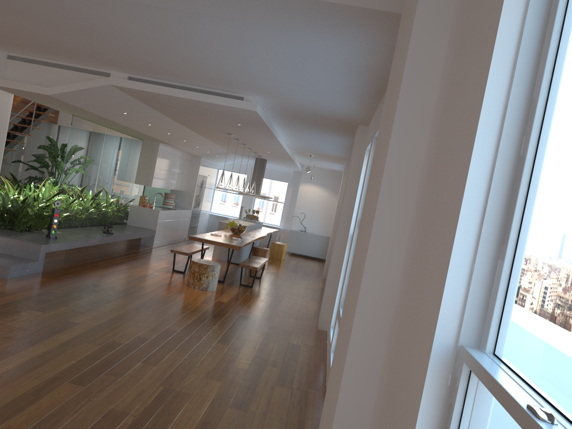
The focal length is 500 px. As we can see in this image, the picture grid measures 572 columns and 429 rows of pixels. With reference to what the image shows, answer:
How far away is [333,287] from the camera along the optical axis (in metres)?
6.45

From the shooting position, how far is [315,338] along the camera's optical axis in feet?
19.6

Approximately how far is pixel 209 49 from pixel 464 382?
3.75 metres

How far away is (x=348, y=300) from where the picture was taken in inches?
84.5

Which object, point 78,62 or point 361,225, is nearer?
point 361,225

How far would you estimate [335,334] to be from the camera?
16.0ft

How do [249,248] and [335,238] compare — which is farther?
[249,248]

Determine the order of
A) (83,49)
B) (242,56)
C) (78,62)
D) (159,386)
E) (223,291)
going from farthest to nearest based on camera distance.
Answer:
(223,291) > (78,62) > (83,49) > (242,56) > (159,386)

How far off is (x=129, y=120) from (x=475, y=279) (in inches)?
298

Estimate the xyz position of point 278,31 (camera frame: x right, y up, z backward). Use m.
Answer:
(-0.05, 1.26, -3.41)

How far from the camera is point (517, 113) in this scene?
1.08 meters

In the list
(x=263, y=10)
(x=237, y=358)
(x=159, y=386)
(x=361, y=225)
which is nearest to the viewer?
(x=361, y=225)

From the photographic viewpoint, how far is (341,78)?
14.1 feet

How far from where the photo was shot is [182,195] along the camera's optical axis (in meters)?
13.3

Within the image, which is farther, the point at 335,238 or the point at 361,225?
the point at 335,238

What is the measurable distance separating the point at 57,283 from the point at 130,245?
4149 millimetres

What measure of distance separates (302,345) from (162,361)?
182cm

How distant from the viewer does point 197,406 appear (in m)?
3.56

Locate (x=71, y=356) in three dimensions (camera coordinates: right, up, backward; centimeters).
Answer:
(-174, -115, -402)

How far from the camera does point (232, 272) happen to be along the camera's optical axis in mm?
9526

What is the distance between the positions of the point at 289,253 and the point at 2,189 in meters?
8.53

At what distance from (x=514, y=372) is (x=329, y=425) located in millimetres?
1081

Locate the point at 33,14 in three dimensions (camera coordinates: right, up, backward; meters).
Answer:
(-2.13, 1.69, -4.18)
